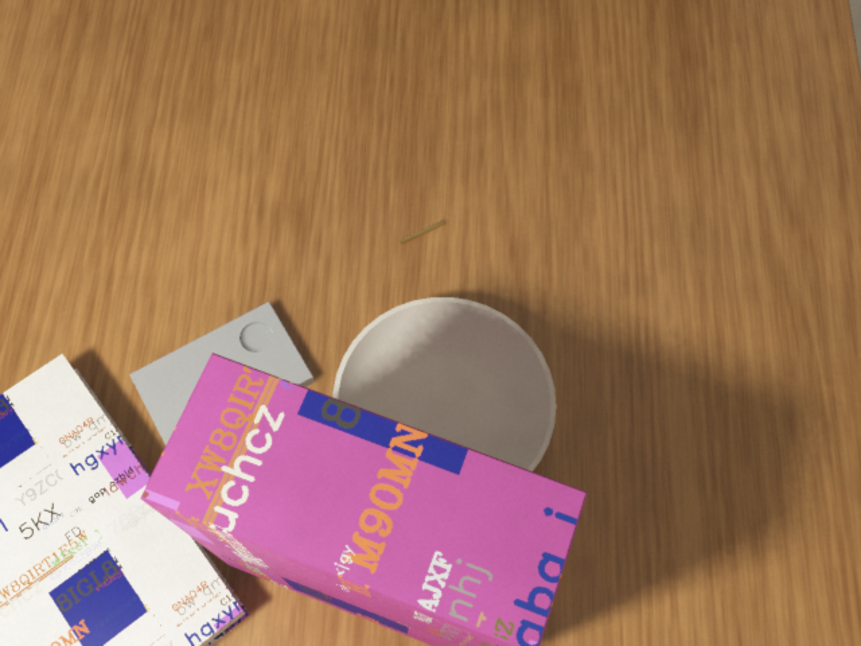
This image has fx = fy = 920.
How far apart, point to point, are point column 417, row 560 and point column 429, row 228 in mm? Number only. 301
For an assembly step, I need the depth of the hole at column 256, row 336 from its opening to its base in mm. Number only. 4
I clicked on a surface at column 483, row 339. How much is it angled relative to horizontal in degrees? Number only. 42
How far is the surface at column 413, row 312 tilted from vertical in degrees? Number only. 34
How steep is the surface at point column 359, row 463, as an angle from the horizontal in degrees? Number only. 0
